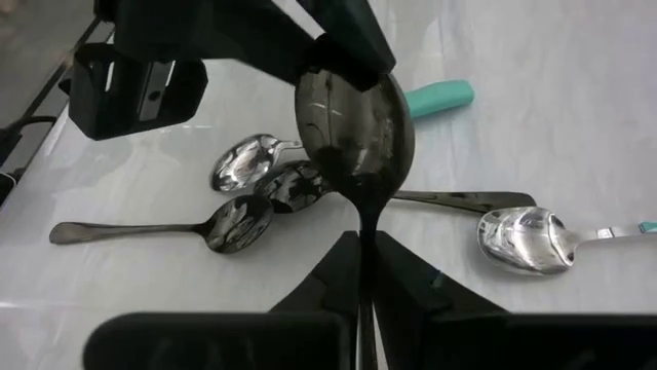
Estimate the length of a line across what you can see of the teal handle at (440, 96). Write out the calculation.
Physical size ≈ 2.0 cm
Edge pixels: (436, 82), (444, 110)
Apparent size = √((444 - 436)² + (110 - 82)²) = 29 px
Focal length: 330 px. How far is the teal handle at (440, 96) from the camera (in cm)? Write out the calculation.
Distance = focal length × physical size / apparent size = 330 × 2.0 / 29 = 22.8 cm
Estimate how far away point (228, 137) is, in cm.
26.0
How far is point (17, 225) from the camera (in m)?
0.254
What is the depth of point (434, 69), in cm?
25.5
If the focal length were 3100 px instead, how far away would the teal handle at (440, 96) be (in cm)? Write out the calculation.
Distance = focal length × physical size / apparent size = 3100 × 2.0 / 29 = 213.8 cm
